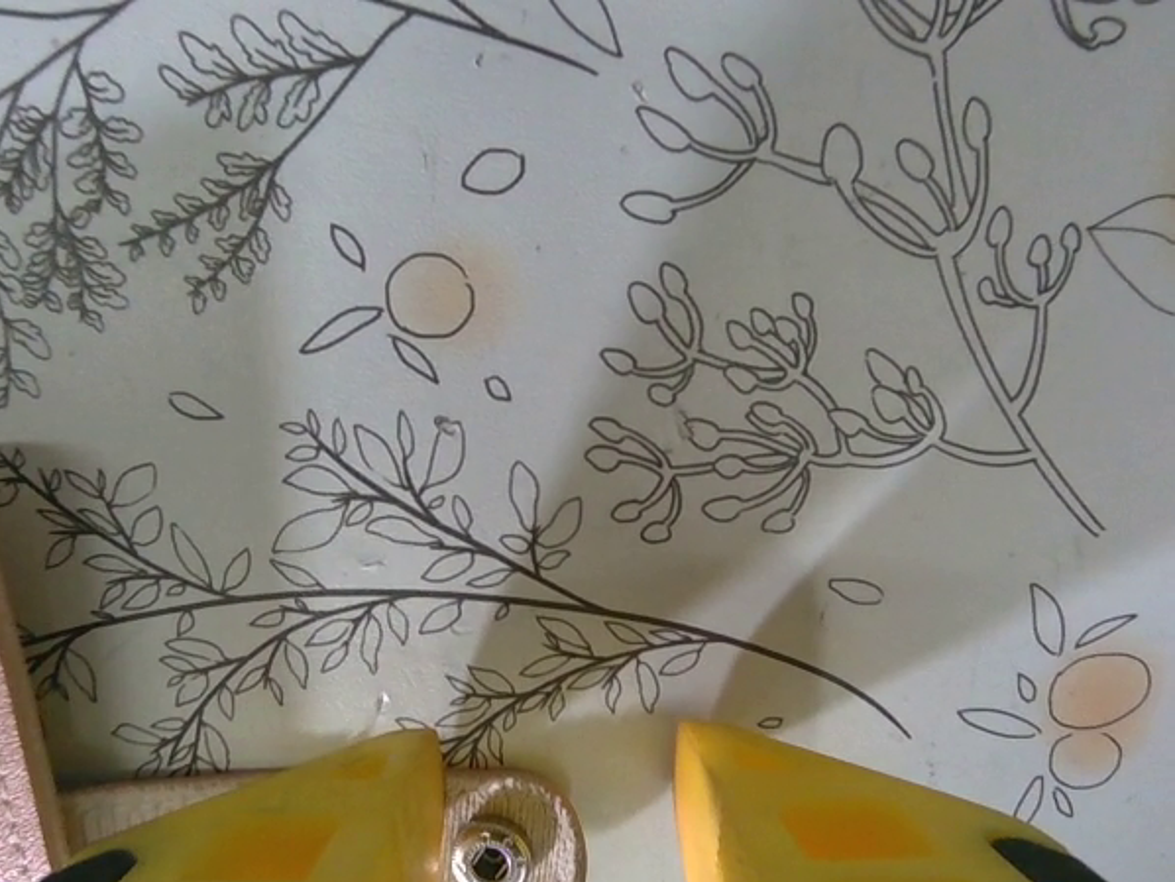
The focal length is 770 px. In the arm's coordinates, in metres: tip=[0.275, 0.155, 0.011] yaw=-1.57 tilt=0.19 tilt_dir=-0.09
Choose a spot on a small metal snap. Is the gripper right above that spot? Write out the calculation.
Small metal snap: pixel (492, 855)
Spot straight below the gripper: (561, 754)
Error right in the image ≈ -0.010 m
Error up in the image ≈ -0.014 m
Image right, in the arm's axes = (cos(yaw), sin(yaw)) = (cos(-1.57), sin(-1.57)) = (0.001, -1.000)
Image up, in the arm's axes = (-sin(yaw), cos(yaw)) = (1.000, 0.001)
Move = error right × image right + error up × image up = -0.010 × (0.001, -1.000) + (-0.014) × (1.000, 0.001) = (-0.014, 0.010) m
Goal = tip + move = (0.275, 0.155) + (-0.014, 0.010) = (0.261, 0.165) m
Length of the move = √((-0.014)² + 0.010²) = 0.017 m
Lined up (within 0.02 m)? 0.017 < 0.02, so yes
